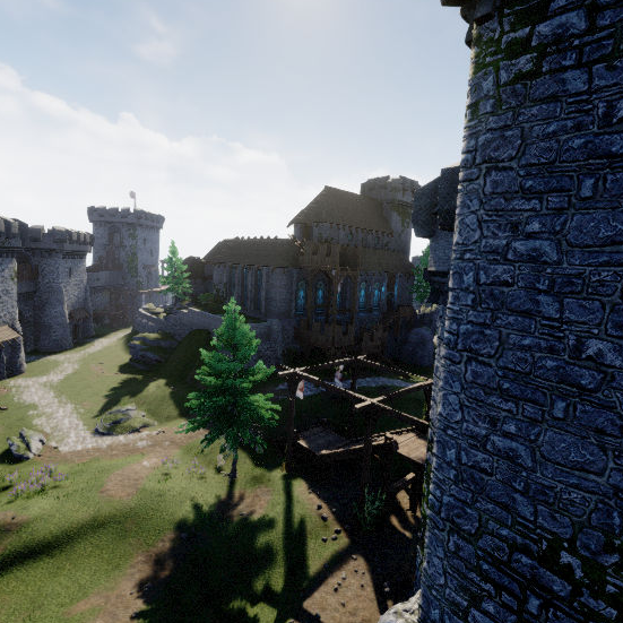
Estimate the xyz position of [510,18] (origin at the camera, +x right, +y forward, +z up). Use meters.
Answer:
(3.54, 6.17, 5.21)

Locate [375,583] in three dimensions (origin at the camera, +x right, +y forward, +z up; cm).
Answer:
(279, 1582, -1165)

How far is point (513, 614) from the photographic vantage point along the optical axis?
22.0 ft

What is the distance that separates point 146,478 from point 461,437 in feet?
69.6

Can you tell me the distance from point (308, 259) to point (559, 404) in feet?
111

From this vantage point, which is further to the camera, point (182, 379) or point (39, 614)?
point (182, 379)

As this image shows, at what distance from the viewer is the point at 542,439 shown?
6194mm

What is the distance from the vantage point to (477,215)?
6.80 metres

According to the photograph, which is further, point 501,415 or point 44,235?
point 44,235

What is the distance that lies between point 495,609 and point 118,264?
275 ft

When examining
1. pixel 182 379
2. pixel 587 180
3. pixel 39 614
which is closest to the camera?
pixel 587 180

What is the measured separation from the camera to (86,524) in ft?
62.4

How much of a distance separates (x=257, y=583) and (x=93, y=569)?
7.56m

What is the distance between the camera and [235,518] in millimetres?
19456

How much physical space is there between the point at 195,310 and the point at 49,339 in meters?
24.0

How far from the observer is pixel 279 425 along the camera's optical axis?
28.6 metres

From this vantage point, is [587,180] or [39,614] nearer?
[587,180]

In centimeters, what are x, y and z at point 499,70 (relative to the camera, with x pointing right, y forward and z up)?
(343, 636, 440)

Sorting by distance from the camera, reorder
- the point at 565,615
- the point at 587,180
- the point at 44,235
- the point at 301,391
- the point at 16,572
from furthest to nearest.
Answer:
the point at 44,235
the point at 301,391
the point at 16,572
the point at 565,615
the point at 587,180

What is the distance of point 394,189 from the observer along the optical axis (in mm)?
55146

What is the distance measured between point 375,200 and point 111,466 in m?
49.4

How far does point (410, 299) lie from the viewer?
57.5 m

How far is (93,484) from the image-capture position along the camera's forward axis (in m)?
21.8
